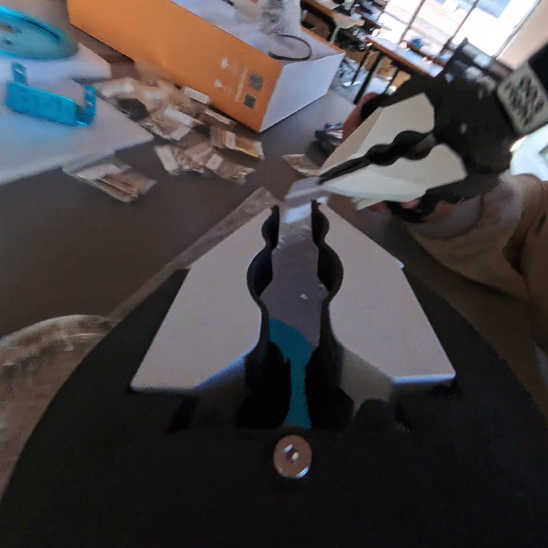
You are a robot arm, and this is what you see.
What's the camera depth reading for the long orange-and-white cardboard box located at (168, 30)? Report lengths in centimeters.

The scene depth at the long orange-and-white cardboard box located at (168, 30) is 34.9 cm.

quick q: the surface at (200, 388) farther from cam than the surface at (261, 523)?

Yes.

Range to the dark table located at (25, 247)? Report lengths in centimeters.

The distance from the camera to the dark table located at (25, 247) is 19.4 cm.

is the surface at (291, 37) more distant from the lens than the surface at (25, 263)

Yes.

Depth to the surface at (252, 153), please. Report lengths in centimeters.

The surface at (252, 153) lies at roughly 34.7 cm from the camera.

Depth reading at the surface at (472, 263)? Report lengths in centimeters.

The surface at (472, 263) is at a depth of 34.0 cm.

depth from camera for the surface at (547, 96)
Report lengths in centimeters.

The surface at (547, 96) is at a depth of 16.9 cm.

